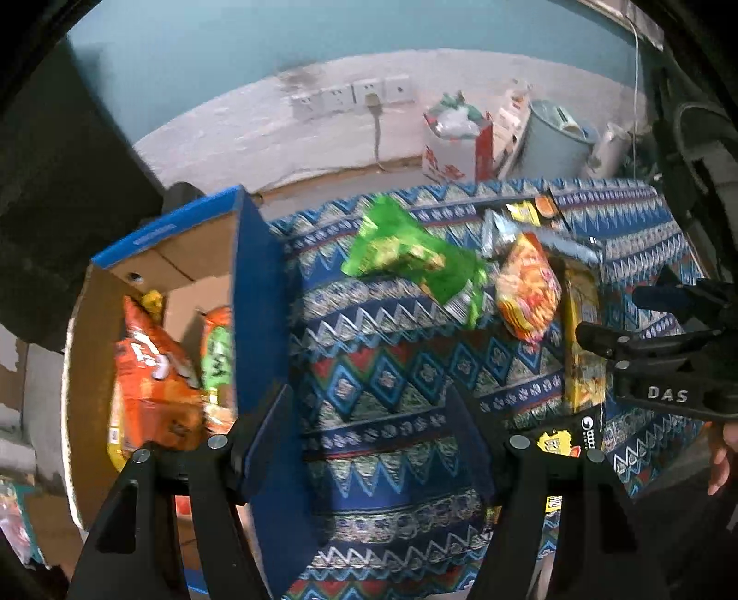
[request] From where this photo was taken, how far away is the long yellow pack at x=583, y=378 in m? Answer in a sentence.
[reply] It's about 0.180 metres away.
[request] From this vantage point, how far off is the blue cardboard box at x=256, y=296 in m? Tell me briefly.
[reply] About 0.182 metres.
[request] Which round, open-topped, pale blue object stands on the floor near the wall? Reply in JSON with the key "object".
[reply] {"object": "bucket"}
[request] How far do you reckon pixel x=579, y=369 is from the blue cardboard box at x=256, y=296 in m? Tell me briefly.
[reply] Looks like 0.258 metres.
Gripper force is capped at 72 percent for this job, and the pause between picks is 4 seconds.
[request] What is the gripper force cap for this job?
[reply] The gripper force is capped at 72 percent.
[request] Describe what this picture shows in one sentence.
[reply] Black gripper arms reach over a table with a patterned blue cloth, where several colourful snack packs lie beside an open cardboard box holding more packs, with a wall and sockets behind.
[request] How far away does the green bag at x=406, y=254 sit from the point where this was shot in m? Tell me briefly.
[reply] Looks like 0.188 metres.
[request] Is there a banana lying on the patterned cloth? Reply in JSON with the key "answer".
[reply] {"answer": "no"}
